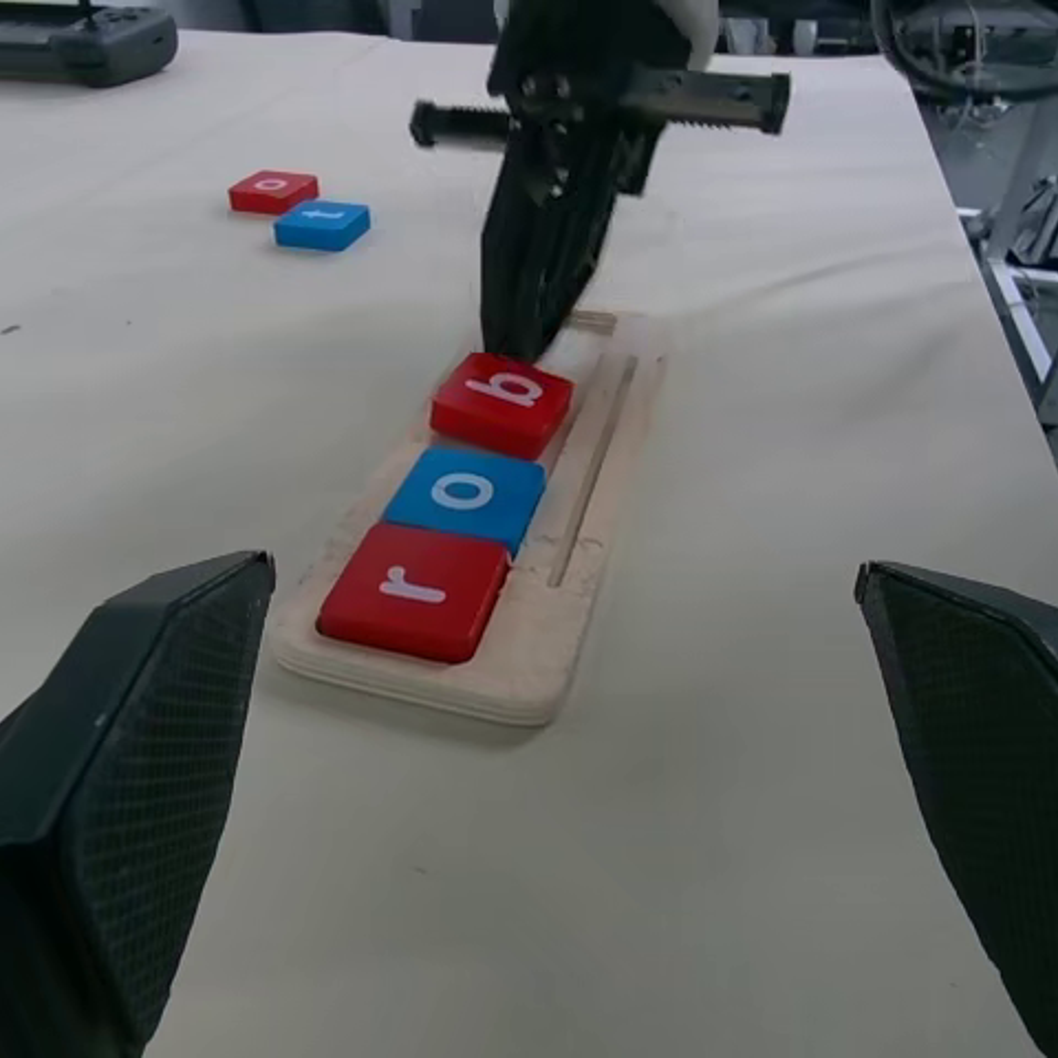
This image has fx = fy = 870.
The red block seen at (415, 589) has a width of 34 millimeters.
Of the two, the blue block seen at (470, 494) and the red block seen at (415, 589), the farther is the blue block.
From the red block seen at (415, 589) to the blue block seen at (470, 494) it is 38 millimeters.
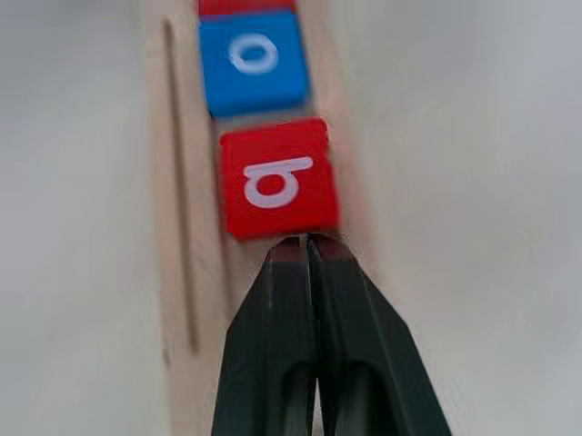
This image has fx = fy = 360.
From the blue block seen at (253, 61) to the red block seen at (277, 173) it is 36 millimeters.
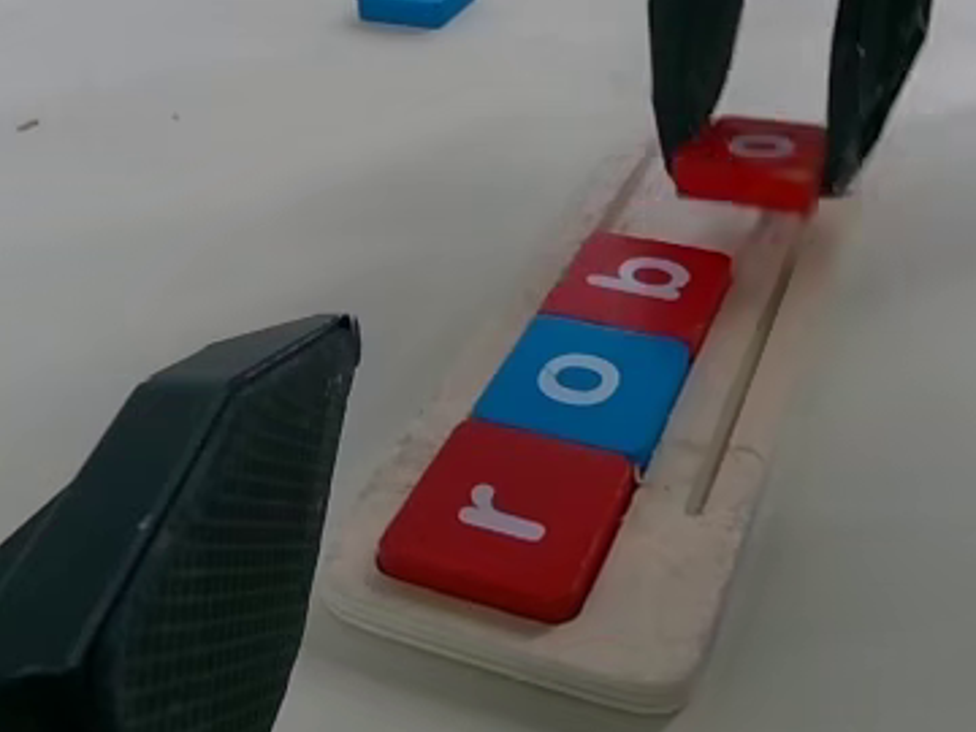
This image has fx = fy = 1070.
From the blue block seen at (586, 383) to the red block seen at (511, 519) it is 36 millimeters.
